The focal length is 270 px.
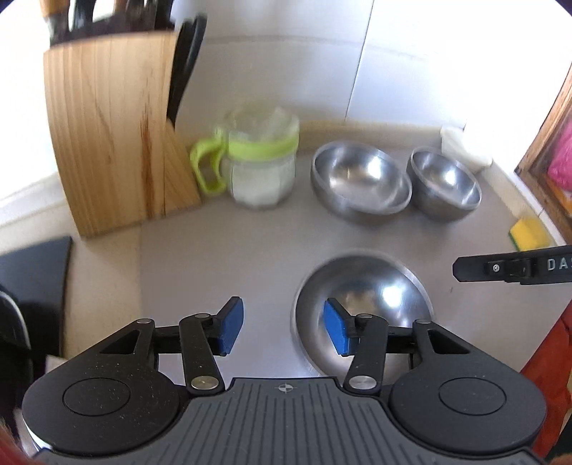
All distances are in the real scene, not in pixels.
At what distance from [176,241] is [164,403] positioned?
0.785 feet

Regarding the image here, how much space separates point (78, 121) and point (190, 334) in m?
0.21

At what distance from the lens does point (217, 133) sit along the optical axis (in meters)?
0.23

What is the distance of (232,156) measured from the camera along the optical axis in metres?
0.25

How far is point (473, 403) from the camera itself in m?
0.04

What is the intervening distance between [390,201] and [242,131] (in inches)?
7.15

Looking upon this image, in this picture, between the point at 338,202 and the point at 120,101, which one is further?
the point at 338,202

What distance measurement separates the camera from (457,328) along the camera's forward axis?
0.763 ft

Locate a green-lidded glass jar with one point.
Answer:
(261,161)

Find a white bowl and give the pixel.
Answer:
[464,148]

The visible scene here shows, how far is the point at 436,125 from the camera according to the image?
1.411ft

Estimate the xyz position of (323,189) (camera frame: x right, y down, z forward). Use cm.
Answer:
(3.9, -5.3, 26.1)

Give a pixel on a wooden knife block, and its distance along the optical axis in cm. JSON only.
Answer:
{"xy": [114, 136], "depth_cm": 18.6}

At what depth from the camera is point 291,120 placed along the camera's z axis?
254mm

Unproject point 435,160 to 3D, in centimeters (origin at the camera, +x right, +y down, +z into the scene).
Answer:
(21.7, -11.8, 32.6)

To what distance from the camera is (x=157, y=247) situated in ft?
0.86

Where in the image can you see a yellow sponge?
(529, 234)

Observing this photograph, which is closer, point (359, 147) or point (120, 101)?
point (120, 101)

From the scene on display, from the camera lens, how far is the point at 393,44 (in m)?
0.28

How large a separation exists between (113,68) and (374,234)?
12.18 inches

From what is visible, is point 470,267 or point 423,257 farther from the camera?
point 423,257
